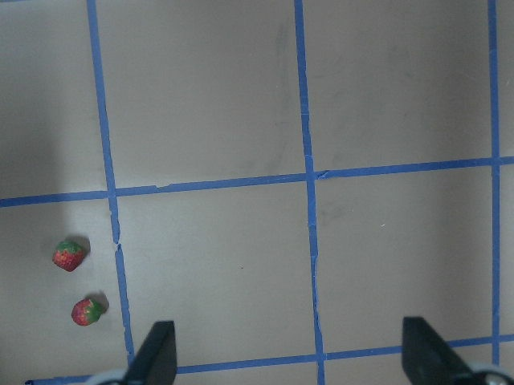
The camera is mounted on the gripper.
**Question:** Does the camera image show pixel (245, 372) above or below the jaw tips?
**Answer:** below

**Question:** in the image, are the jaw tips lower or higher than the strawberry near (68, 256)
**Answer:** lower

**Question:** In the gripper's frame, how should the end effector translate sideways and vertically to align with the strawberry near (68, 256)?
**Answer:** left by 23.4 cm, down by 4.3 cm

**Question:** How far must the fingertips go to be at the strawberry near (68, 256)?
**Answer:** 35.6 cm

